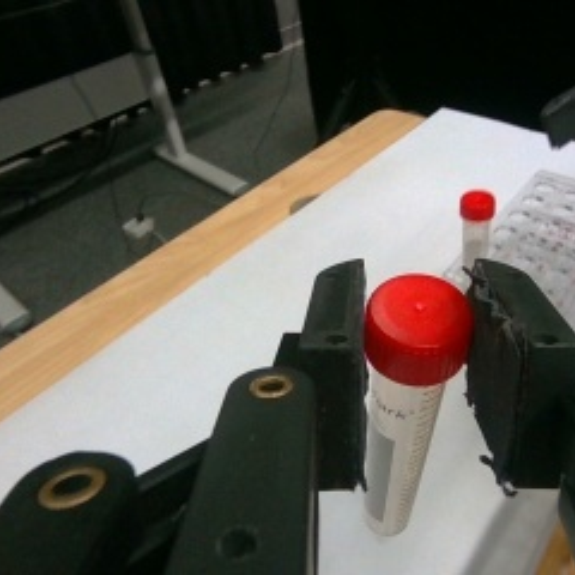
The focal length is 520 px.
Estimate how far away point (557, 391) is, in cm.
7.2
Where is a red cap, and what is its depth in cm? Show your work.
Location: (420, 322)
Edges: (418, 274), (418, 384)
Apparent span = 384 - 274 = 110 px
True span ≈ 2.0 cm
Depth = focal length * true span / apparent span = 520 * 2.0 / 110 = 9.5 cm
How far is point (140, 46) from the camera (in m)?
1.600
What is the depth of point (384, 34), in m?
1.373
